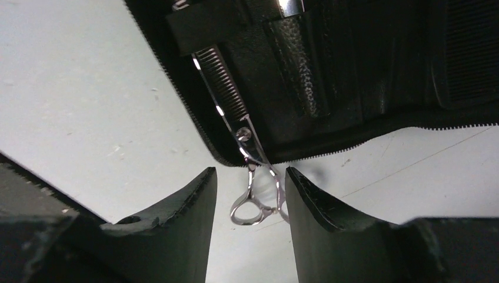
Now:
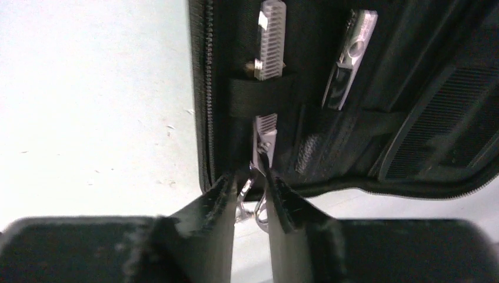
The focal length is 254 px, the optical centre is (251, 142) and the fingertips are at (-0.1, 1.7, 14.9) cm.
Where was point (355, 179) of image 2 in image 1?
[404, 113]
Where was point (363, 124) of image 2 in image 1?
[364, 26]
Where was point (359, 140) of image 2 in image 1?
[377, 53]
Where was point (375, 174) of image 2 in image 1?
[434, 99]
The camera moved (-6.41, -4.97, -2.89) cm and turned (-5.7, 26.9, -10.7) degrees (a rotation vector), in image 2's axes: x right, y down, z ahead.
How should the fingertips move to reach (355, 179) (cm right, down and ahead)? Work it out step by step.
In image 1: (404, 113)
Lens distortion: small
Without the rotation = (404, 113) rotated by (5.7, -26.9, 10.7) degrees = (275, 108)
Disparity in x = 275 − 355 = -80 px
Pixels from centre = 275 − 251 = 24 px
Depth = (focal length × move right − pixels from centre × move ahead) ÷ disparity = (254 × (-6.41) − 24 × (-2.89)) ÷ (-80) = (-1628.14 − (-69.36)) ÷ (-80) = -1558.78 ÷ (-80) = 19.5 cm
Right of the camera = (x − centre x) × depth ÷ focal length = (355 − 251) × 19.5 ÷ 254 = 8.0 cm
Down from the camera = (y − centre y) × depth ÷ focal length = (179 − 142) × 19.5 ÷ 254 = 2.8 cm
Offset = (right, down, depth) − fingertips = (8.0, 2.8, 19.5) − (-0.1, 1.7, 14.9) = (8.1, 1.1, 4.6) cm
Would the fingertips close on that exact spot? no
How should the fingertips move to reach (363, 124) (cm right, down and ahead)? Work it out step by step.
In image 1: (364, 26)
Lens distortion: small
Without the rotation = (364, 26) rotated by (5.7, -26.9, 10.7) degrees = (261, 19)
Disparity in y = 19 − 124 = -105 px
Pixels from centre = 19 − 142 = -123 px
Depth = (focal length × move down − pixels from centre × move ahead) ÷ disparity = (254 × (-4.97) − (-123) × (-2.89)) ÷ (-105) = (-1262.38 − 355.47) ÷ (-105) = -1617.85 ÷ (-105) = 15.4 cm
Right of the camera = (x − centre x) × depth ÷ focal length = (363 − 251) × 15.4 ÷ 254 = 6.8 cm
Down from the camera = (y − centre y) × depth ÷ focal length = (124 − 142) × 15.4 ÷ 254 = -1.1 cm
Offset = (right, down, depth) − fingertips = (6.8, -1.1, 15.4) − (-0.1, 1.7, 14.9) = (6.9, -2.8, 0.5) cm
Would the fingertips close on that exact spot? no
